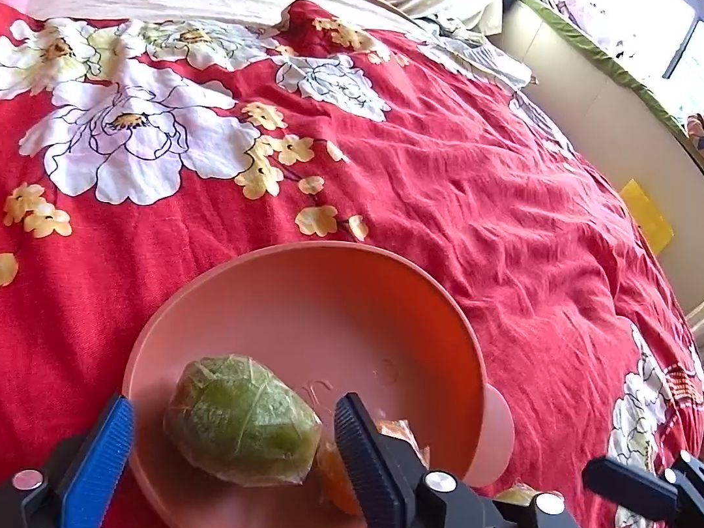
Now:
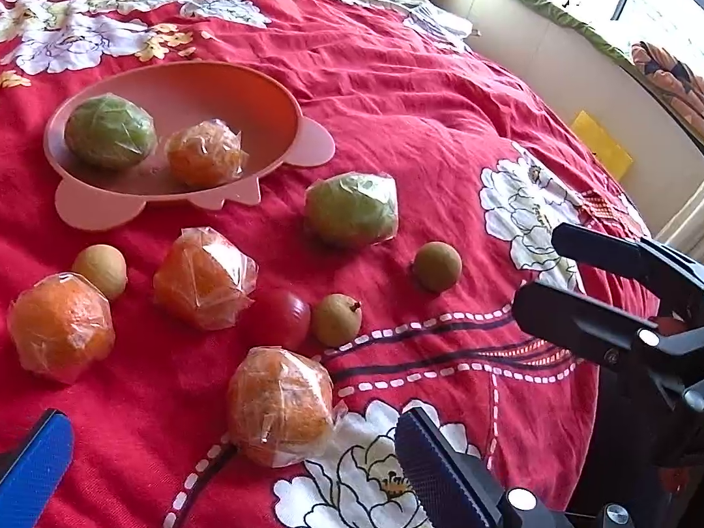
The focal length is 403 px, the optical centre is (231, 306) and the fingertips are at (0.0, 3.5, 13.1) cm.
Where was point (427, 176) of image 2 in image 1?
[576, 440]
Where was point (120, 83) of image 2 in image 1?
[232, 278]
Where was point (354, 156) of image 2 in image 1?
[521, 429]
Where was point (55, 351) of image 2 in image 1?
out of view
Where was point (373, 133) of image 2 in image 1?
[536, 373]
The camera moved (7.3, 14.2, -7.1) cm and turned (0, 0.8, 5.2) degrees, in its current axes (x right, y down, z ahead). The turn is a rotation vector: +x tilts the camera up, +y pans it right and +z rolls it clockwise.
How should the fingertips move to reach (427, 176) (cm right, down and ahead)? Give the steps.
In image 1: (576, 440)
Lens distortion: too large to triangulate
Estimated depth ≈ 23.0 cm
Right of the camera ≈ 12.8 cm
Down from the camera ≈ -8.4 cm
Offset = (right, down, depth) − fingertips = (12.8, -8.4, 23.0) − (0.0, 3.5, 13.1) = (12.8, -11.9, 9.9) cm
Would closing now pinch that exact spot? no
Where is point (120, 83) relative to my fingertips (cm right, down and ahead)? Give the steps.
In image 1: (232, 278)
Lens distortion: too large to triangulate
Estimated depth ≈ 23.8 cm
Right of the camera ≈ -7.6 cm
Down from the camera ≈ -15.2 cm
Offset = (right, down, depth) − fingertips = (-7.6, -15.2, 23.8) − (0.0, 3.5, 13.1) = (-7.6, -18.7, 10.7) cm
Would closing now pinch that exact spot? no
